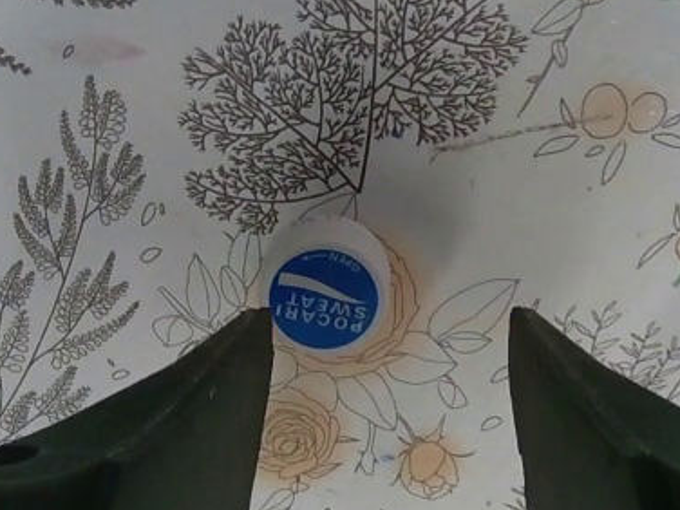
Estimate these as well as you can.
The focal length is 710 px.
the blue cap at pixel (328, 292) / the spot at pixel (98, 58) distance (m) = 0.071
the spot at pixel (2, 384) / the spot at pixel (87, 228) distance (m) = 0.050
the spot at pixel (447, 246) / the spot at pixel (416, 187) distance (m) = 0.017
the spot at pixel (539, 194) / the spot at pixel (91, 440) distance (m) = 0.117
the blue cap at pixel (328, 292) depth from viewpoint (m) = 0.159
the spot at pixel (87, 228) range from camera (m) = 0.171
